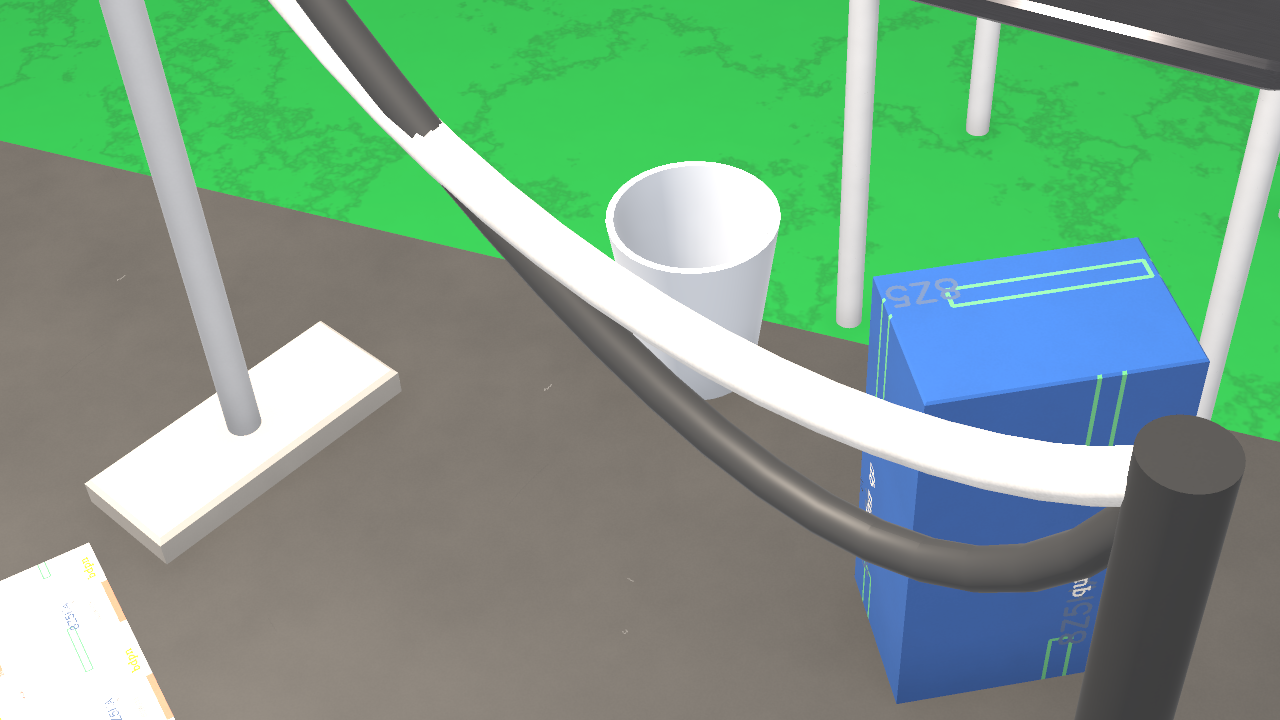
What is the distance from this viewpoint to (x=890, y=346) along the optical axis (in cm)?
56.5

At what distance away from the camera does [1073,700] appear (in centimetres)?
63.8

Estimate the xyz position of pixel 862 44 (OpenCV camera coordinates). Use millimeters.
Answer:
(210, -298, 1685)

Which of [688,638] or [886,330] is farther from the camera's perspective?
[688,638]

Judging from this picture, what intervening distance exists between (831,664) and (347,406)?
23.0 centimetres

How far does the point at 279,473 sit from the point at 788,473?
1.033 ft

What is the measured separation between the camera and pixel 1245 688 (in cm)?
63.9

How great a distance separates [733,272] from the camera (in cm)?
69.5

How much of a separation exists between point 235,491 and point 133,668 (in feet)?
0.269

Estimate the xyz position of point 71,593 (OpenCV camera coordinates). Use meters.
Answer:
(-0.221, 0.091, 0.694)

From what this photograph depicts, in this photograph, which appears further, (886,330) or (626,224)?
(626,224)

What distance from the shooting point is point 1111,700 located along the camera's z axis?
40.9 centimetres

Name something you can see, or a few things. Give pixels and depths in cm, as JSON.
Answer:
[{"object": "box", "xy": [1022, 376], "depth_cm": 53.8}]

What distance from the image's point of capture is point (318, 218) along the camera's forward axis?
2.797ft

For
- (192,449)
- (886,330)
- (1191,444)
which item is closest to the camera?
(1191,444)

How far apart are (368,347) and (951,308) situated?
1.028 feet

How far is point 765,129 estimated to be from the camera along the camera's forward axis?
2203 millimetres

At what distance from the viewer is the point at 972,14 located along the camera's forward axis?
5.228ft
